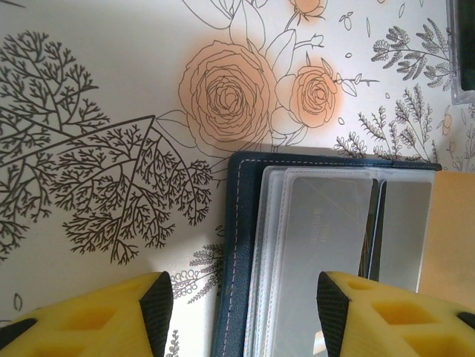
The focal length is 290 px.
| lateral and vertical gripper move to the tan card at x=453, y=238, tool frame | Right 12.5 centimetres; down 3.5 centimetres. |
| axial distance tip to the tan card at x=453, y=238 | 7.0 centimetres. |
